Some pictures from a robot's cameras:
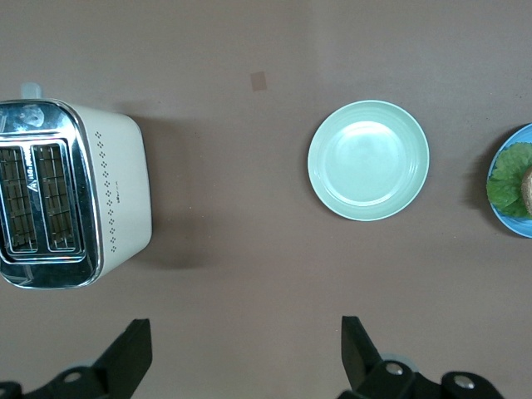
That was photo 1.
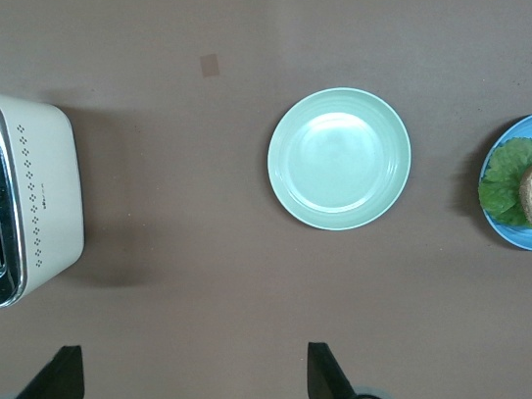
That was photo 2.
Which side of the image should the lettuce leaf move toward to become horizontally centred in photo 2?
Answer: Left.
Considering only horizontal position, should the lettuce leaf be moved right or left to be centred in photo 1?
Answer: Left.
